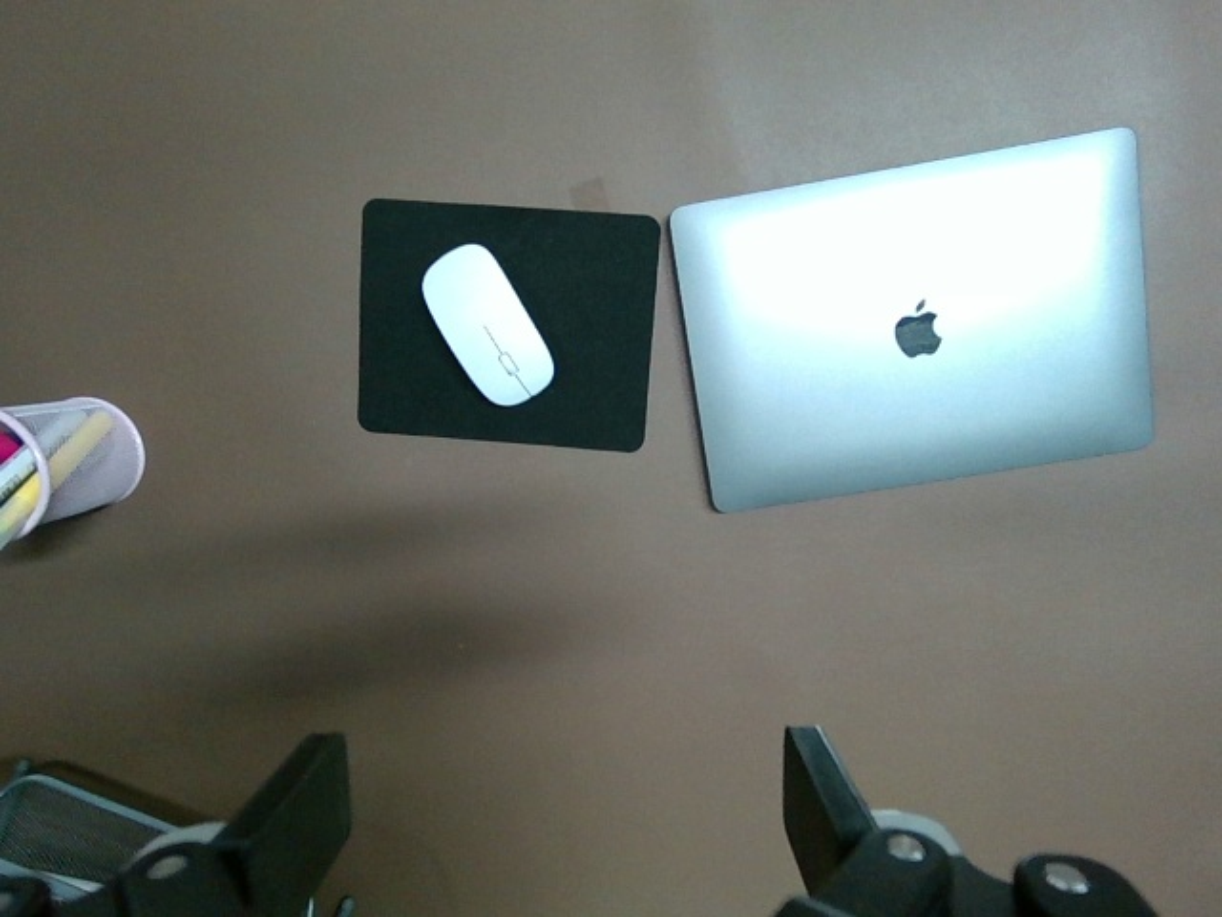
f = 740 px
Please, the length of the laptop lid? Report lengths in inches. Leave out the unit.
11.9
Can the hand, opened 20 in, get around the laptop lid? Return a boolean.
True
